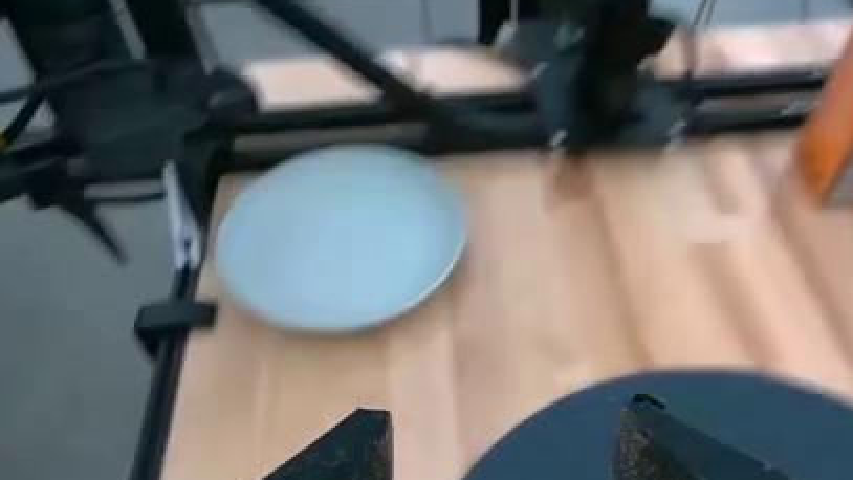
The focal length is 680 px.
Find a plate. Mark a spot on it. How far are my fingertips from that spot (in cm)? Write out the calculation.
Where the fingertips would meet: pixel (513, 421), depth ≈ 10.9 cm
Plate: pixel (342, 229), depth ≈ 56.3 cm
Ahead = object depth - fingertip depth = 56.3 - 10.9 = 45.4 cm
Right of the fingertips ≈ -9.8 cm
Down from the fingertips ≈ -8.2 cm
Straight-line distance = √(ahead² + right² + down²) = √(45.4² + (-9.8)² + (-8.2)²) = 47.2 cm
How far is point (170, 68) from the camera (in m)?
0.42
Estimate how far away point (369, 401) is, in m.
0.47
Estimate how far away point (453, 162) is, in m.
0.62
